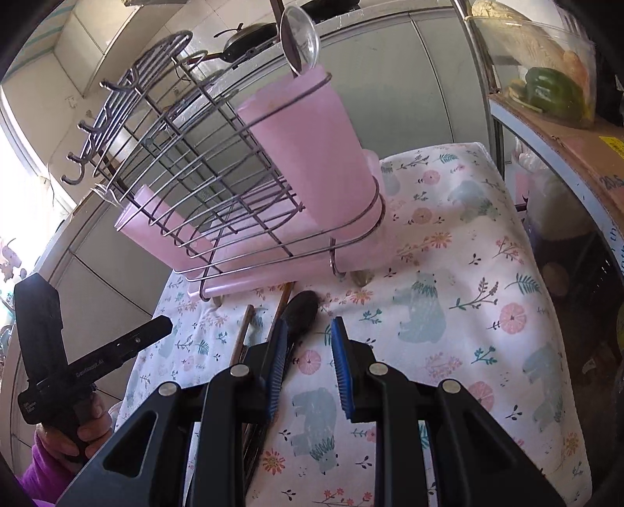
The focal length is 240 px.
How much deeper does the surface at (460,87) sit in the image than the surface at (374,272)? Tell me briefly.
About 0.354 meters.
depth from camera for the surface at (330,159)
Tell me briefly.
Around 0.133 meters.
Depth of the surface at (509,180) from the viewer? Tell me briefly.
Approximately 0.653 meters.
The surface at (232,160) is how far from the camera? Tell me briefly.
Its depth is about 1.009 meters.
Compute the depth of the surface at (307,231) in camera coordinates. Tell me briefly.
Maybe 0.223 meters.
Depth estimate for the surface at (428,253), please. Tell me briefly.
The camera is 0.186 meters from the surface at (428,253).
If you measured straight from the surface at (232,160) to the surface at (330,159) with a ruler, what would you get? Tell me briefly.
Straight line: 1.046 meters.
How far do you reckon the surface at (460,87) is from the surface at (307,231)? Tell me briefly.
About 0.896 meters.
